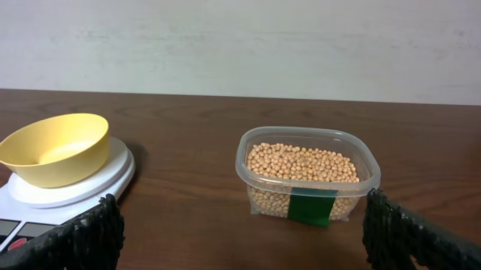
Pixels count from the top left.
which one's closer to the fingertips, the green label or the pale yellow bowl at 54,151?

the green label

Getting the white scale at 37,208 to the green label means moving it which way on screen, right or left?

right

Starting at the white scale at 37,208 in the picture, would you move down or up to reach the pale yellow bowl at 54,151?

up

